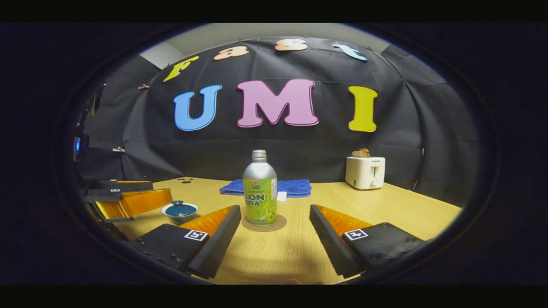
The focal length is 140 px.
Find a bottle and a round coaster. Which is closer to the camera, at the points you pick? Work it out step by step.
Bottle: pixel (259, 173), depth ≈ 23.2 cm
Round coaster: pixel (278, 225), depth ≈ 25.7 cm
Depths: 23.2 < 25.7
Answer: bottle
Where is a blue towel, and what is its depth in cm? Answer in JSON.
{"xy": [297, 187], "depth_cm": 47.4}
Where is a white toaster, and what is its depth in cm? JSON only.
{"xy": [364, 167], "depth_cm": 41.6}
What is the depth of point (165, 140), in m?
0.570
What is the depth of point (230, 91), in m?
0.551
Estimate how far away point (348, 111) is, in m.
0.514
